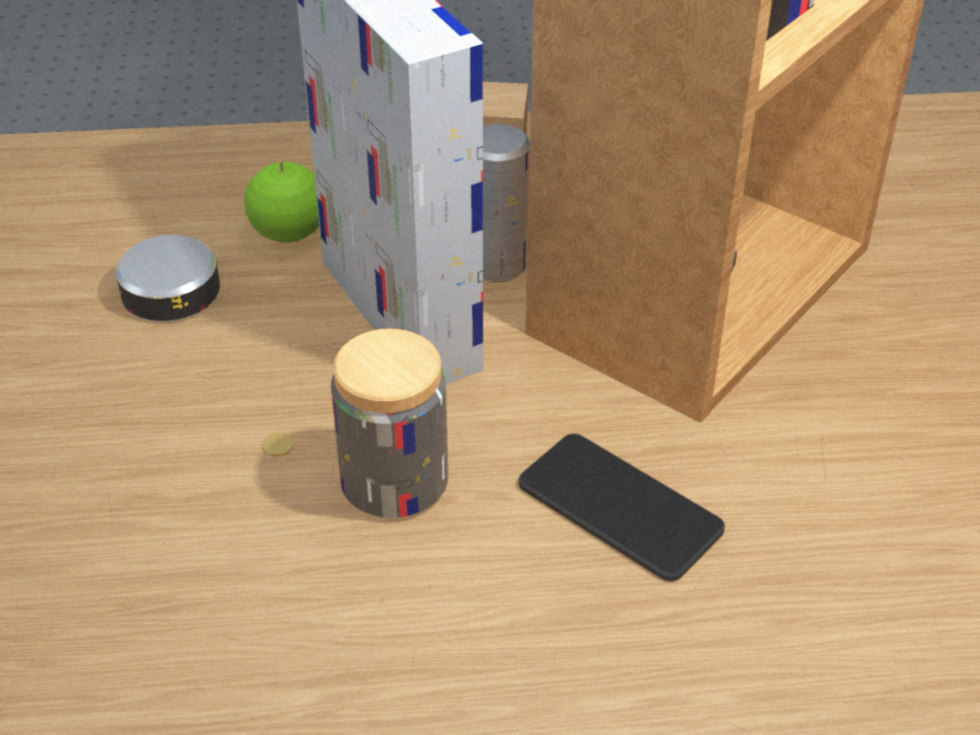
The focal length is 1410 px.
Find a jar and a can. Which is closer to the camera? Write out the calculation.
Jar: at (390, 422), depth ≈ 96.6 cm
Can: at (167, 278), depth ≈ 118.8 cm
Depths: 96.6 < 118.8
Closer: jar
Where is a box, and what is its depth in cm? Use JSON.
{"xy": [400, 167], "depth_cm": 101.0}
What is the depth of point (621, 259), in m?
1.068
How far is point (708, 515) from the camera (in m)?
1.030
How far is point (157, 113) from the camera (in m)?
2.665
